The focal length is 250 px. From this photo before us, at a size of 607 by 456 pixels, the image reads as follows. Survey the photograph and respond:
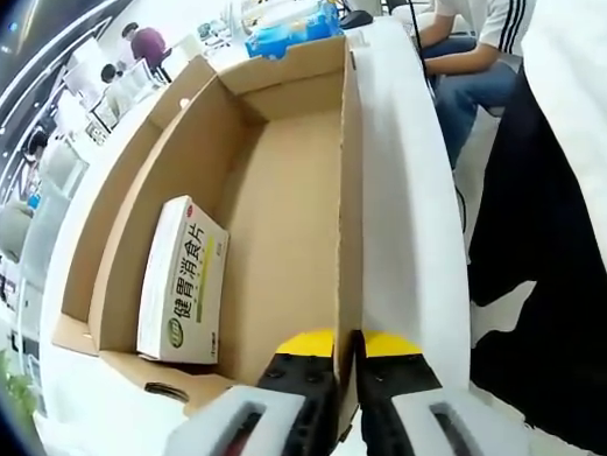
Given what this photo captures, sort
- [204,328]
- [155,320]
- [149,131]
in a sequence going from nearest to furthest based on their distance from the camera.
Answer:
[155,320] → [204,328] → [149,131]

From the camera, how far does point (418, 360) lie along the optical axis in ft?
0.235

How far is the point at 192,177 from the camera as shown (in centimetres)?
21.6

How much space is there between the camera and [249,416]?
5.3 cm

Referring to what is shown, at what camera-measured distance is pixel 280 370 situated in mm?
75

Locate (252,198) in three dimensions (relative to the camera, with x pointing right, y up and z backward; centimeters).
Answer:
(-5.1, 2.8, -23.9)

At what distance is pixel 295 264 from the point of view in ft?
0.628

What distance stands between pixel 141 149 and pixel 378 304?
1.193 ft

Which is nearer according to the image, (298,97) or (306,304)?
(306,304)

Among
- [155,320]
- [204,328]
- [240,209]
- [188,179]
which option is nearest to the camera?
[155,320]

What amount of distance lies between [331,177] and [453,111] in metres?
0.688

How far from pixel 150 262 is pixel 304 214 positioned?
0.132 metres

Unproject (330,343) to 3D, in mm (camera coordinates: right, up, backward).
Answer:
(10, -47, -92)

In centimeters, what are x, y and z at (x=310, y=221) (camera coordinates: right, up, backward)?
(0.6, 0.6, -20.5)

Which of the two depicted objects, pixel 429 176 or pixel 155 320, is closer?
pixel 155 320

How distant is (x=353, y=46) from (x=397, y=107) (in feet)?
0.777

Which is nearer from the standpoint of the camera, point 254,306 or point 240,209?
point 254,306

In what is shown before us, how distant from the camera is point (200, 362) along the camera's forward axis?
15.5 cm

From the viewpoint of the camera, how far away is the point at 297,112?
0.277 metres

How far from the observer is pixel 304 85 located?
0.243 metres

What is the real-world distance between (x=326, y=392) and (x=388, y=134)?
233 mm

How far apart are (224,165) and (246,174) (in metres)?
0.030

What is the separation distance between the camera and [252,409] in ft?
0.183
